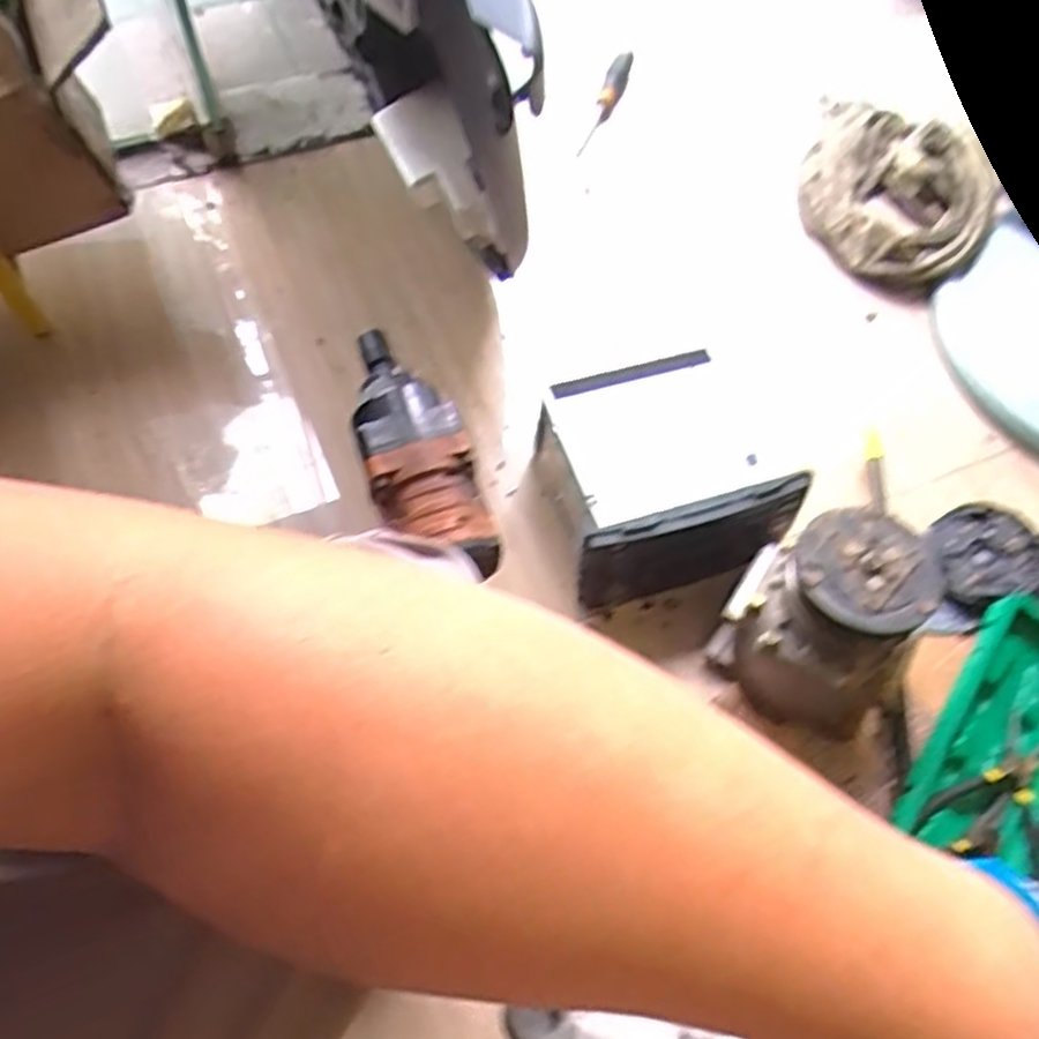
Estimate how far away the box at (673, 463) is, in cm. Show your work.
Opposite edges: (552, 498), (798, 424)
Physical size across the line of sight ≈ 24.2 cm
Apparent size = √((798 - 552)² + (498 - 424)²) = 257 px
Focal length ≈ 840 px
Depth = focal length · physical size / apparent size = 840 · 24.2 / 257 = 79.1 cm
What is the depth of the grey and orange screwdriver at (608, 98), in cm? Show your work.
Opposite edges: (620, 53), (582, 153)
Physical size across the line of sight ≈ 14.3 cm
Apparent size = √((620 - 582)² + (153 - 53)²) = 107 px
Depth = focal length · physical size / apparent size = 840 · 14.3 / 107 = 112.3 cm
